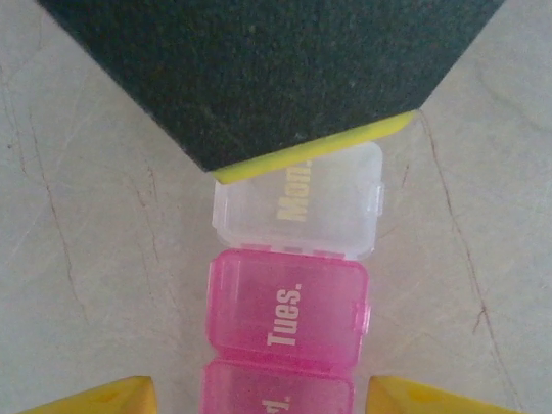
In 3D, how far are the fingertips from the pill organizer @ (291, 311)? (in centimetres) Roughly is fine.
2
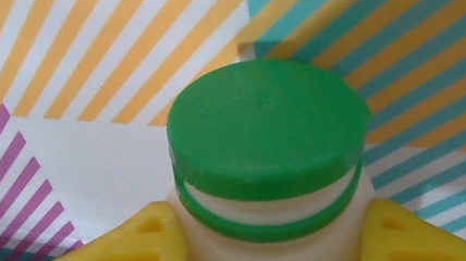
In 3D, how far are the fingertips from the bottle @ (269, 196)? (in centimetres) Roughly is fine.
3
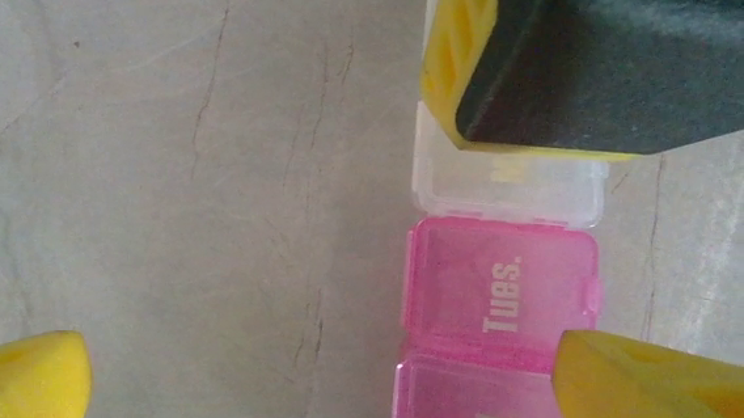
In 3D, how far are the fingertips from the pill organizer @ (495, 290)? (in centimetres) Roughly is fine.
4
